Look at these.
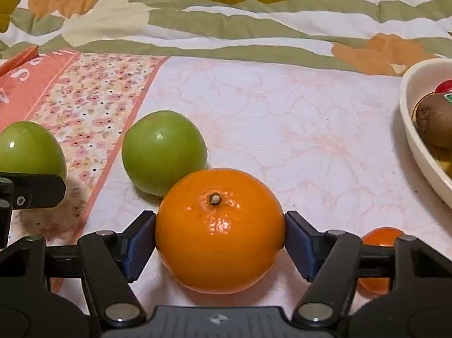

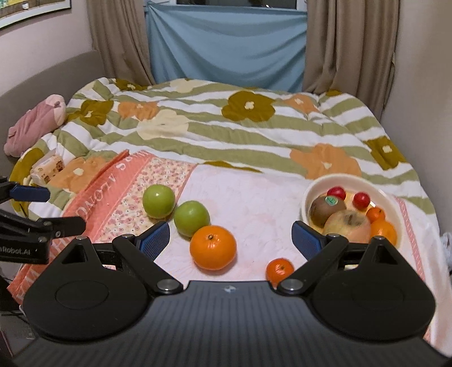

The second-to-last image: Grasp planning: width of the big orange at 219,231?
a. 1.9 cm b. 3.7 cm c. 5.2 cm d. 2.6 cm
c
